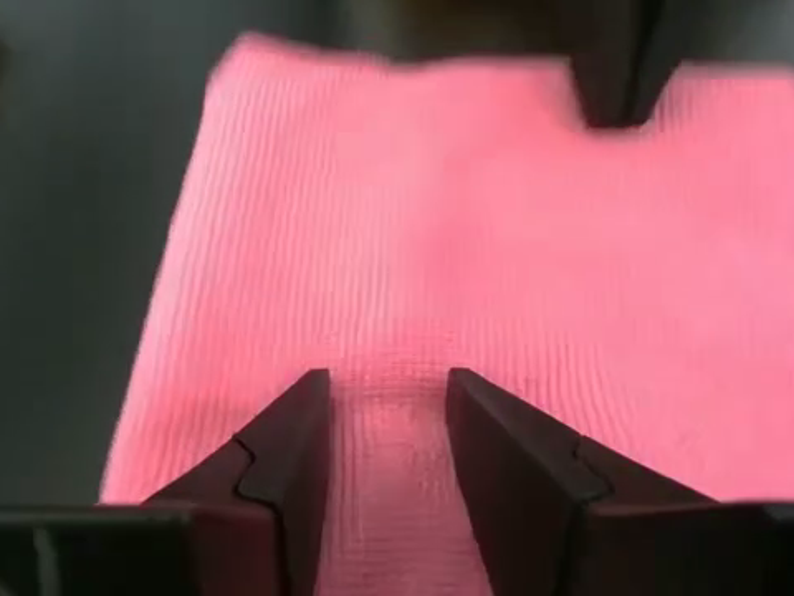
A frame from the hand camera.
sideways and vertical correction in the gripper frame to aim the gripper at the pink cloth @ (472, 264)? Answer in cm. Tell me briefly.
You'd move 2.0 centimeters to the right and 2.1 centimeters up.
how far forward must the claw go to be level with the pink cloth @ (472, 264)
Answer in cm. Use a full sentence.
To be level with the pink cloth @ (472, 264), the gripper must still advance 2.4 centimeters.
